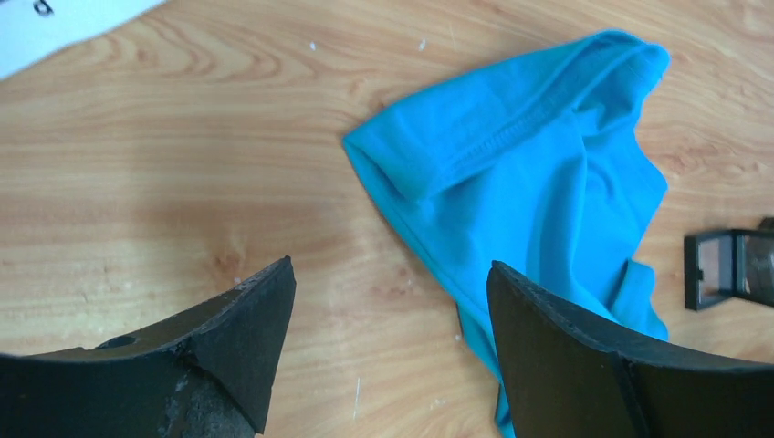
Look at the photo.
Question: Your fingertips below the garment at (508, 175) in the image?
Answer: Yes

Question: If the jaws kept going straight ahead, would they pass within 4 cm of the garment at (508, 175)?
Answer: No

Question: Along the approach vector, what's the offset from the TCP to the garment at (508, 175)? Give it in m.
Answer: 0.088

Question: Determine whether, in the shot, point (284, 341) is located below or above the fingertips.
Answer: Below

